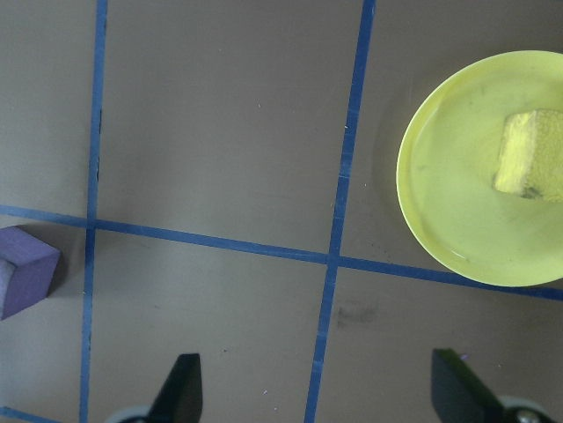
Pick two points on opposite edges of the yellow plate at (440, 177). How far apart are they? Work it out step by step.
True size ~ 17.6 cm
Edge pixels: (479, 61), (479, 281)
Size in the image = 281 - 61 = 220 px
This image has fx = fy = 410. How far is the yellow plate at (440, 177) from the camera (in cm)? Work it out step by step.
Distance = focal length * true size / size in the image = 410 * 17.6 / 220 = 32.8 cm
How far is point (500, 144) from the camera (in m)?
0.327
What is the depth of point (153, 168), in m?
0.365
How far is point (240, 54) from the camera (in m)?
0.340
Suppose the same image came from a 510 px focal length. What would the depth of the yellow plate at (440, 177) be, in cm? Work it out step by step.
Distance = focal length * true size / size in the image = 510 * 17.6 / 220 = 40.8 cm
